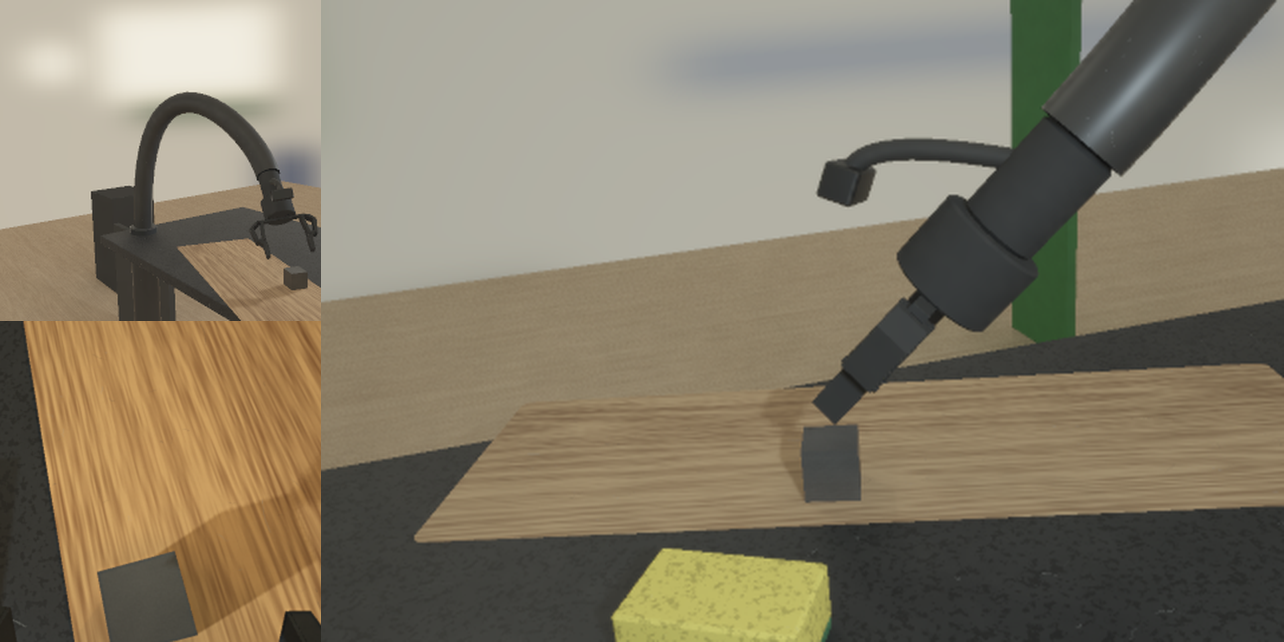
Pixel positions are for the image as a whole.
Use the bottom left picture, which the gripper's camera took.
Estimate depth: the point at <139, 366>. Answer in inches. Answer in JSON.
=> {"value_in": 10.1}
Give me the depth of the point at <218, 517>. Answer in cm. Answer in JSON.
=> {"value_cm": 20.3}
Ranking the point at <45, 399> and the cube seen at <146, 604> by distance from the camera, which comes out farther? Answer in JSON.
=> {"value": "point at <45, 399>"}
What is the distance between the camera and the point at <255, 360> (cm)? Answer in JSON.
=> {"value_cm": 24.8}
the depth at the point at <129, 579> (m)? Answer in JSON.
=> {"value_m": 0.155}
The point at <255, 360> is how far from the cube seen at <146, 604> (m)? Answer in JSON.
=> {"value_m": 0.186}
